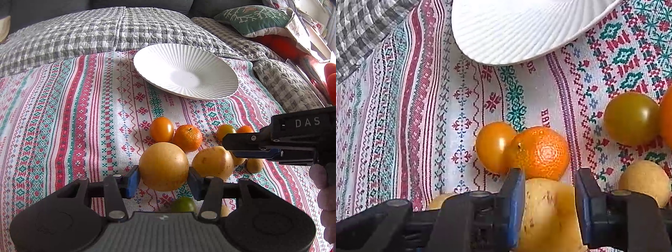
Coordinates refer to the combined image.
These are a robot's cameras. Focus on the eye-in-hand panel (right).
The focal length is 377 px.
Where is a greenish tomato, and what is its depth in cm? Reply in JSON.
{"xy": [630, 118], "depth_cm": 18.8}
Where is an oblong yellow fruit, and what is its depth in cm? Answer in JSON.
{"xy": [550, 226], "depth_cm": 17.2}
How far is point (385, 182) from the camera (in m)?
0.365
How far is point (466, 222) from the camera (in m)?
0.081
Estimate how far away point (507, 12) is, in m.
0.305
